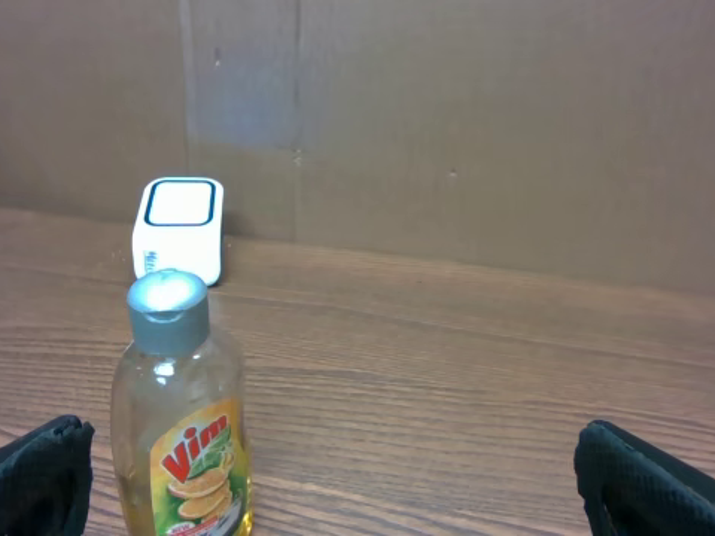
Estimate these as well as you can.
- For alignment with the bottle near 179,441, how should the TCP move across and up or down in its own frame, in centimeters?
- Left: 7.1cm / down: 8.2cm
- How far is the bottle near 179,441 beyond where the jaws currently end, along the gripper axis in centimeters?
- Approx. 8.3cm
